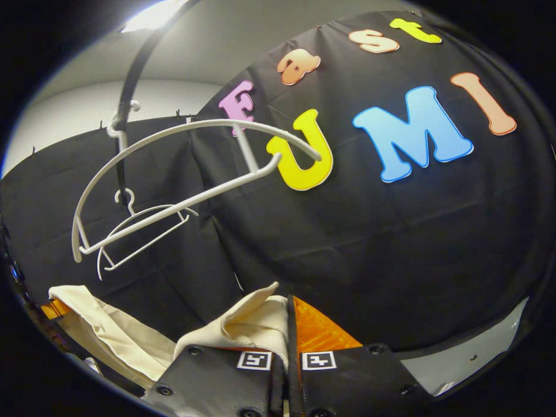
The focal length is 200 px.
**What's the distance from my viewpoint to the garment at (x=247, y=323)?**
About 92 mm

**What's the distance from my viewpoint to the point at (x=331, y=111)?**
About 616 mm

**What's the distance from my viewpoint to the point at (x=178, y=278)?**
About 937 mm

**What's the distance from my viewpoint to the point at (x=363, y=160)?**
About 588 mm

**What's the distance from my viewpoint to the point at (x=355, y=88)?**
About 531 mm

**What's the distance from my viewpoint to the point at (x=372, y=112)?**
About 520 mm

